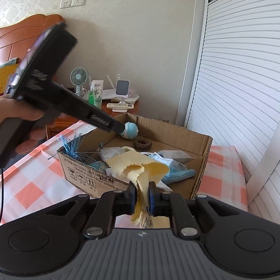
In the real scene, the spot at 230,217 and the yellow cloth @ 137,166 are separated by 4.0 in, point to point.
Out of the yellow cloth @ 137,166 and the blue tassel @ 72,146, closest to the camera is the yellow cloth.
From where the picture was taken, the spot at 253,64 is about 14.5 in away.
